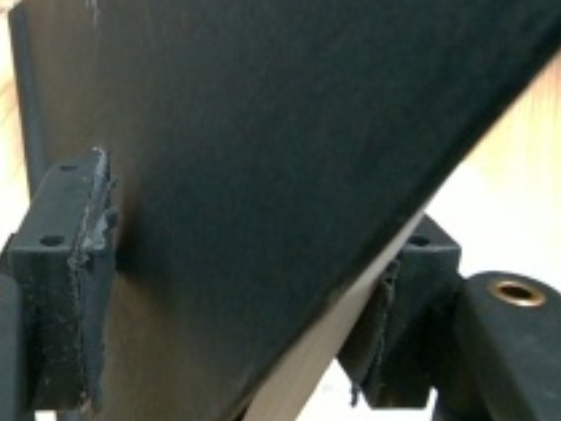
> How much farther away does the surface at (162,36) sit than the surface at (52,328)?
Close to 23 mm.
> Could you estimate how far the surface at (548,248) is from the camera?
That's 226 mm.
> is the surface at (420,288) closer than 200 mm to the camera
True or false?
True.
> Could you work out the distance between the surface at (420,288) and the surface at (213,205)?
Just about 29 mm.
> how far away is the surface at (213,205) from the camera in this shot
About 79 mm.
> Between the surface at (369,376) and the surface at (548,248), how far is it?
163 mm
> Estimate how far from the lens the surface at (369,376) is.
Somewhere near 85 mm.
